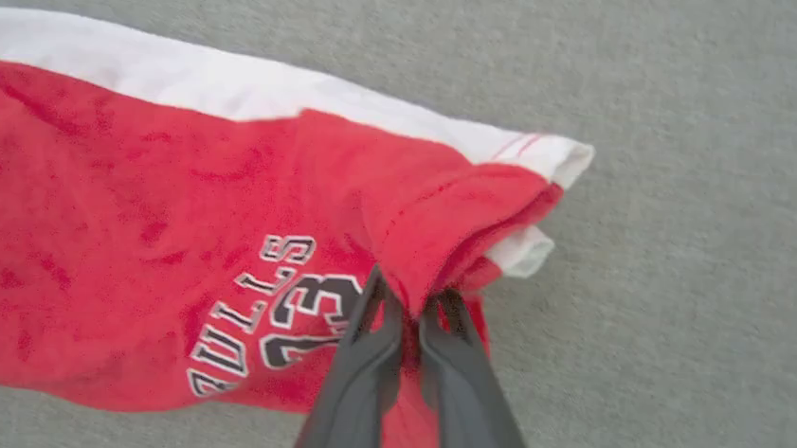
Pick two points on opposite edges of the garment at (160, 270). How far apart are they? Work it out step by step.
True size ≈ 14.4 cm
Opposite edges: (131, 410), (208, 48)
Size in the image = √((208 − 131)² + (410 − 48)²) = 370 px
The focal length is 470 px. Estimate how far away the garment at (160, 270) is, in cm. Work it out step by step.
Distance from the camera = focal length × true size / size in the image = 470 × 14.4 / 370 = 18.3 cm
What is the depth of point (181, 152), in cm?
17.9
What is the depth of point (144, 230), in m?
0.176
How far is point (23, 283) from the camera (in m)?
0.176
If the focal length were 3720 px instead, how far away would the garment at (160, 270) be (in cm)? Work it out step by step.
Distance from the camera = focal length × true size / size in the image = 3720 × 14.4 / 370 = 144.8 cm
